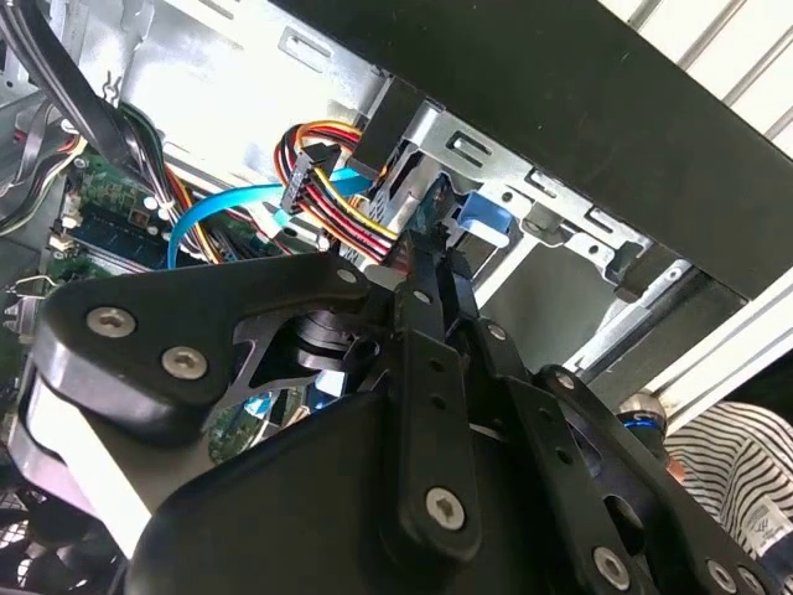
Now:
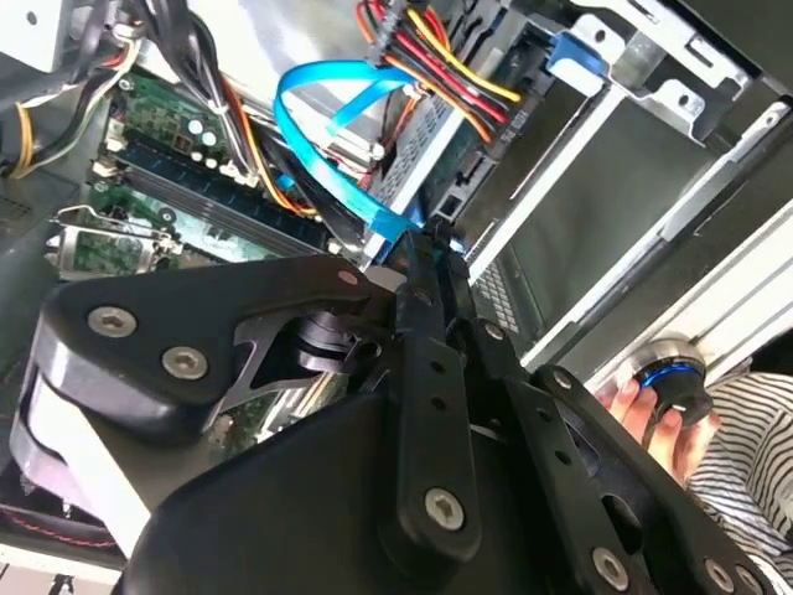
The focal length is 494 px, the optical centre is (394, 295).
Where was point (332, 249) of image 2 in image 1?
hidden
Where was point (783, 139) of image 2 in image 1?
[687, 292]
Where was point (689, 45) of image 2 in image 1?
[588, 214]
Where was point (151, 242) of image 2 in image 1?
hidden
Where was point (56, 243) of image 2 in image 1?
[14, 312]
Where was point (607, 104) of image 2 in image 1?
[523, 247]
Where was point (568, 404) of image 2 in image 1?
on the gripper
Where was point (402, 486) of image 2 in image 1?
on the gripper
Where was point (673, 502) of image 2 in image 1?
on the gripper
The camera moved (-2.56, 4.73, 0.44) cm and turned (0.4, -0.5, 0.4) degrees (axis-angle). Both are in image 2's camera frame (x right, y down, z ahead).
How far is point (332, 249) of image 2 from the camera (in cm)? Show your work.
In image 1: hidden, so can't triangulate
Depth ≈ 32.5 cm
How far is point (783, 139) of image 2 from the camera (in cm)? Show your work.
In image 1: (687, 292)
Lens distortion: small
Without the rotation = (687, 292) rotated by (-0.4, 0.5, -0.4) degrees = (693, 293)
Shift in y = 293 − 139 = 154 px
Pixels from centre = 293 − 295 = -2 px
Depth = (focal length × move down − pixels from centre × move ahead) ÷ shift = (494 × 4.73 − (-2) × 0.44) ÷ 154 = (2336.62 − (-0.88)) ÷ 154 = 2337.5 ÷ 154 = 15.2 cm
